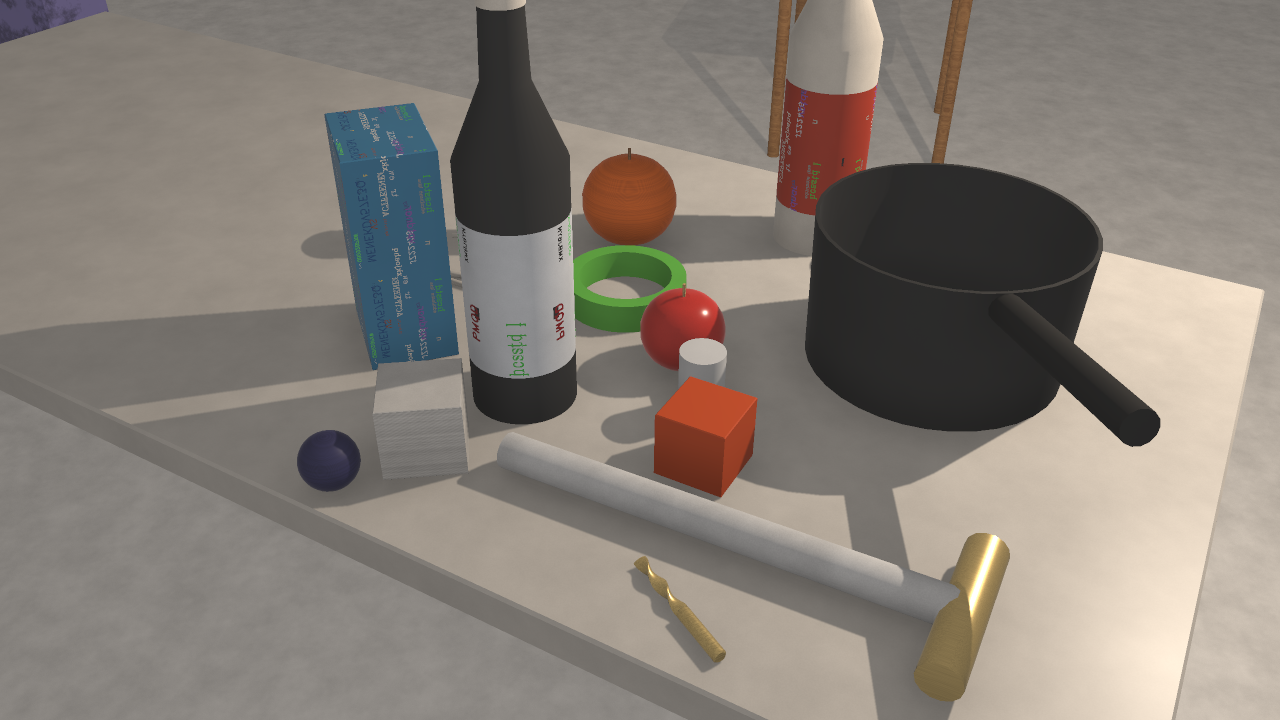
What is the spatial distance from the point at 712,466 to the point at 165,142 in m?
0.784

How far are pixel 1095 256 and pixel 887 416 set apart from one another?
17.7 cm

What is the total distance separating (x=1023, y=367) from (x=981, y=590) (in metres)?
0.195

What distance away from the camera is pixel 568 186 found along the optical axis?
2.303ft

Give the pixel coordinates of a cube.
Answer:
[704,435]

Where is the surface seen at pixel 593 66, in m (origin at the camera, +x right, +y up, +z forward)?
(-0.132, 0.832, 3.107)

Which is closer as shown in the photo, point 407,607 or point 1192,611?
point 1192,611

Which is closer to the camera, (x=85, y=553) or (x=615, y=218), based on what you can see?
(x=615, y=218)

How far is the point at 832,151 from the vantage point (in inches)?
36.19

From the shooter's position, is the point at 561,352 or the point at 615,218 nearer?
the point at 561,352

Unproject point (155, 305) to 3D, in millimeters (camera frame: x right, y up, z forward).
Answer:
(-398, 45, 900)

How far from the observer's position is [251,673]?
1.345 meters

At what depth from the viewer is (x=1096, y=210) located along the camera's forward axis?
94.17 inches

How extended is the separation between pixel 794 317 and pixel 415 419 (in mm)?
339

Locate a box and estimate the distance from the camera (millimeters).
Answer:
(394, 232), 770 millimeters

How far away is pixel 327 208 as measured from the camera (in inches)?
41.17

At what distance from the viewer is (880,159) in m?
2.603

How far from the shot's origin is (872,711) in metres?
0.576

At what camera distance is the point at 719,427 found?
2.272ft
